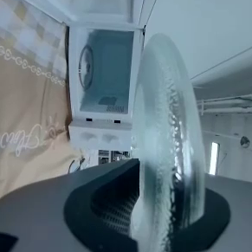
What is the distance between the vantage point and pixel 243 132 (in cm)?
239.0

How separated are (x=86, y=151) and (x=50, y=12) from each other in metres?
0.639

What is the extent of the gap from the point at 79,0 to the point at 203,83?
2.904 meters

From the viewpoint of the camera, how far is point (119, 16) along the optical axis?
0.818ft

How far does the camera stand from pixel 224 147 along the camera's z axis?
119.83 inches

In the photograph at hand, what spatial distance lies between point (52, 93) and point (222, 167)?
13.632 feet

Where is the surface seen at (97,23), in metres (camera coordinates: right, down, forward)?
(-0.088, -0.274, 0.287)

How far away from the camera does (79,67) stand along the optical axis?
41.2 centimetres

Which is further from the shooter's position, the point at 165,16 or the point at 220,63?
the point at 220,63

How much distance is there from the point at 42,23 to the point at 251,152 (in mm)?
3615

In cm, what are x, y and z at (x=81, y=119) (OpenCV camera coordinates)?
(-16.4, -2.2, 47.3)

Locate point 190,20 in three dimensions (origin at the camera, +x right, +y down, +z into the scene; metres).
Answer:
(0.447, -0.748, 0.670)

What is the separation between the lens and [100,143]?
18.81 inches

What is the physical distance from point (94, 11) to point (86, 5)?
0.036 metres

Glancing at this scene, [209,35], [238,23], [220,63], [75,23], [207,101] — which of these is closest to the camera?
[75,23]

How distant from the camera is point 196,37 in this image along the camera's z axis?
0.869 m

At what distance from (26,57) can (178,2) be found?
86.3 centimetres

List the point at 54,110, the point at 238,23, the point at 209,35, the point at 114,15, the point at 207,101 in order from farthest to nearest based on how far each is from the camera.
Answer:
the point at 207,101
the point at 209,35
the point at 238,23
the point at 54,110
the point at 114,15

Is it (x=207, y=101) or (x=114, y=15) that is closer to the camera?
(x=114, y=15)

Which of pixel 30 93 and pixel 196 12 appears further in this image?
pixel 196 12

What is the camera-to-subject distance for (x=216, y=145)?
8.038 ft

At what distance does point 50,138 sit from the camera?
36.5 cm

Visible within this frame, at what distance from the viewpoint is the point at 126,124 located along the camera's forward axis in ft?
1.557
